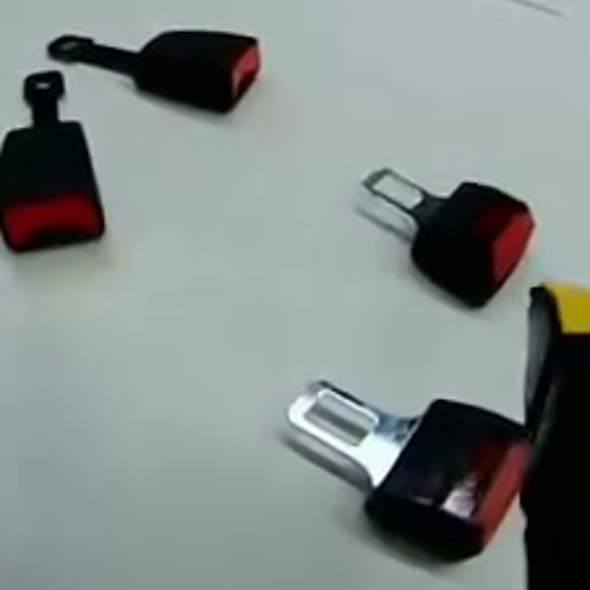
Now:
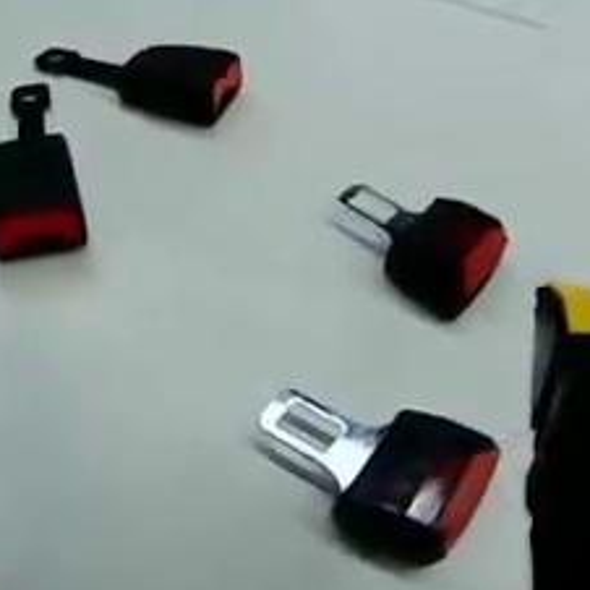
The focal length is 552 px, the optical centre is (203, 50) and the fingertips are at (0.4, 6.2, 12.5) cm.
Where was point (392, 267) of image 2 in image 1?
[419, 254]
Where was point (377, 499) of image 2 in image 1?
[411, 492]
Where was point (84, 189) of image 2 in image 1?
[101, 177]
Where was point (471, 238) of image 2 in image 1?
[498, 223]
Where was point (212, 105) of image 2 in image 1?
[231, 90]
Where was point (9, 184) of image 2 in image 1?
[23, 172]
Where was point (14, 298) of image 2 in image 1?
[29, 289]
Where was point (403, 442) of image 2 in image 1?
[436, 433]
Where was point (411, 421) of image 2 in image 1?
[444, 411]
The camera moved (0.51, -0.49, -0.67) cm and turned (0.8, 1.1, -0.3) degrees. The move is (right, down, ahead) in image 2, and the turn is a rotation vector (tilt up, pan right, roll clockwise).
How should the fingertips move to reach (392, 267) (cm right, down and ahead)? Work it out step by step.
Match in image 1: (419, 254)
Lens distortion: too large to triangulate
Depth ≈ 22.2 cm
Right of the camera ≈ 8.4 cm
Down from the camera ≈ 9.7 cm
From the fingertips = (right, down, depth) − fingertips = (8.4, 9.7, 22.2) − (0.4, 6.2, 12.5) = (8.0, 3.5, 9.7) cm
Between the fingers? no
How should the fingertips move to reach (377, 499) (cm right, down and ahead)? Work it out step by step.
Match in image 1: (411, 492)
Lens distortion: too large to triangulate
Depth ≈ 12.1 cm
Right of the camera ≈ 5.3 cm
Down from the camera ≈ 13.8 cm
From the fingertips = (right, down, depth) − fingertips = (5.3, 13.8, 12.1) − (0.4, 6.2, 12.5) = (4.9, 7.6, -0.4) cm
Between the fingers? no
